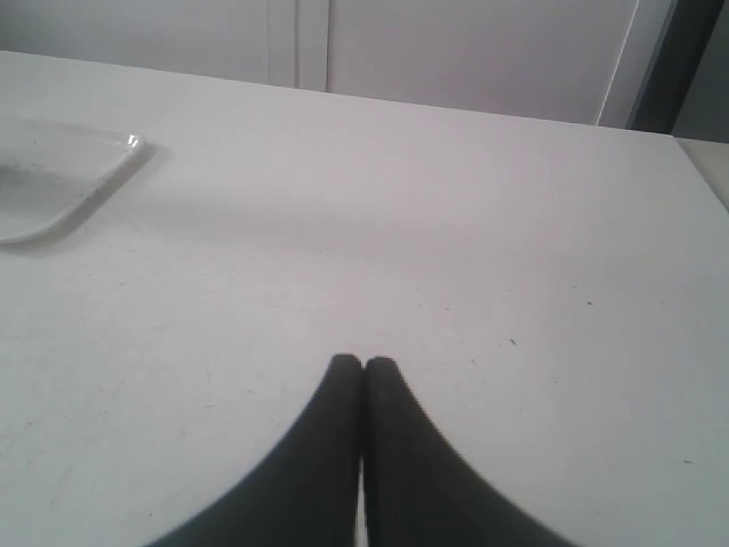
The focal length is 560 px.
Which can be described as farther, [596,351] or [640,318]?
[640,318]

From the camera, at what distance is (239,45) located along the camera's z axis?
1140mm

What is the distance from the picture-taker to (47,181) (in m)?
0.48

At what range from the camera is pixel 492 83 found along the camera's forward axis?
1.08 metres

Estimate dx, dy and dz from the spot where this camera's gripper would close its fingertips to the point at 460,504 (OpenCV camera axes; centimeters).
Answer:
(1.2, -0.2, -5.3)

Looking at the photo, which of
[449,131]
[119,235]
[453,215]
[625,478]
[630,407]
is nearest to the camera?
[625,478]

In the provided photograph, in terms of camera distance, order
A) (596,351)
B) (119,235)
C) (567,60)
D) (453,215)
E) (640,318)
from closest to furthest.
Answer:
1. (596,351)
2. (640,318)
3. (119,235)
4. (453,215)
5. (567,60)

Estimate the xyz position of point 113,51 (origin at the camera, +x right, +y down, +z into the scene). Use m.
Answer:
(-0.525, -0.418, 1.194)

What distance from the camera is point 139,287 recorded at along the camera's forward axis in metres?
0.38

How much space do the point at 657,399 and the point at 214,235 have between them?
0.32 m

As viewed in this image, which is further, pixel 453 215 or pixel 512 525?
pixel 453 215

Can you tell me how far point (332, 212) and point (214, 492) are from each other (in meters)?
0.26

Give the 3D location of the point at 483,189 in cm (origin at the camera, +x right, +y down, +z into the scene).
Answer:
(11.4, -5.7, 52.9)

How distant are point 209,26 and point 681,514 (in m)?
1.13

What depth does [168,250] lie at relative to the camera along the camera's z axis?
42.1 cm

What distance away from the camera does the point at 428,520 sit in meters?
0.06

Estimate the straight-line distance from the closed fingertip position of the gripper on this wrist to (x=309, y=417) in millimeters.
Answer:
31

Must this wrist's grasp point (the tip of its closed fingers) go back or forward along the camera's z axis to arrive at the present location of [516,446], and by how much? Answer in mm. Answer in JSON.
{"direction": "forward", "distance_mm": 181}

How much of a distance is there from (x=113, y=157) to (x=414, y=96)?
723 mm

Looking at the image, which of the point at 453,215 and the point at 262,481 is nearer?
the point at 262,481

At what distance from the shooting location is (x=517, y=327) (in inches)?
14.83

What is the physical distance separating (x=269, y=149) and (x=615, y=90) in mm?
766

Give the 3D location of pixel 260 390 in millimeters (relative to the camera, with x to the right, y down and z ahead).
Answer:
(-58, 79, 319)

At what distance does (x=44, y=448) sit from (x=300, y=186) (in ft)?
0.97

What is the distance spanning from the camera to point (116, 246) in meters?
0.42

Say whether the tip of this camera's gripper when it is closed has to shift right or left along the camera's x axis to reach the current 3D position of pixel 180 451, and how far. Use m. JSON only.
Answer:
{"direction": "left", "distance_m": 0.091}

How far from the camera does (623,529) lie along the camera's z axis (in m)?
0.27
